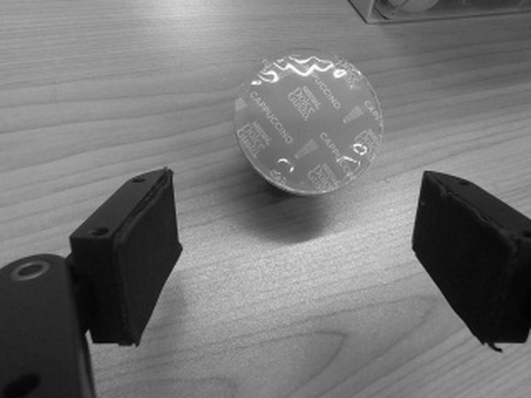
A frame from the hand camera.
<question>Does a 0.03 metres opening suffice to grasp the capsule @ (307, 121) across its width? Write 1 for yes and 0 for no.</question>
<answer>0</answer>
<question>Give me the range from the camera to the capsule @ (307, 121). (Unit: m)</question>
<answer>0.123</answer>
